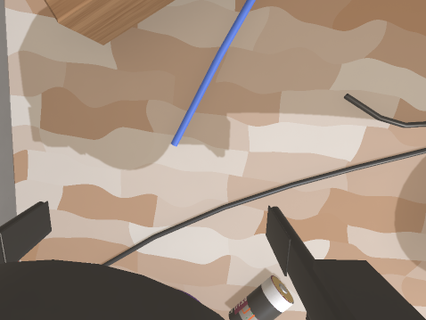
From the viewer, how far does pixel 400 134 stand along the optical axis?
0.209 metres

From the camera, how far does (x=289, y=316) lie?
24.5cm

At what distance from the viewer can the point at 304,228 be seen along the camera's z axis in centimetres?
22.5

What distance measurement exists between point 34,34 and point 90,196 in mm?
121

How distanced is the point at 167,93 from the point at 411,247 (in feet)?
0.771

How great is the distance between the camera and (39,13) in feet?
0.586

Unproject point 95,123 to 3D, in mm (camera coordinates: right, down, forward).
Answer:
(-87, -27, 197)

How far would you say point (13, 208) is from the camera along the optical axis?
66.0cm

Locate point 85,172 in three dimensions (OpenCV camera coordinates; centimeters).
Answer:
(-10.0, 1.0, 20.5)

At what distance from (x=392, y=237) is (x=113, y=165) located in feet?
0.768

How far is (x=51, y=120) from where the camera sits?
0.195m

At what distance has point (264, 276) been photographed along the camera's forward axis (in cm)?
23.4

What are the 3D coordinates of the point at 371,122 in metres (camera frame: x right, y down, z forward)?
(0.116, -0.027, 0.206)

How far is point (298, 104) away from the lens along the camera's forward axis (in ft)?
0.659

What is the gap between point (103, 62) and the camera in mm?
188
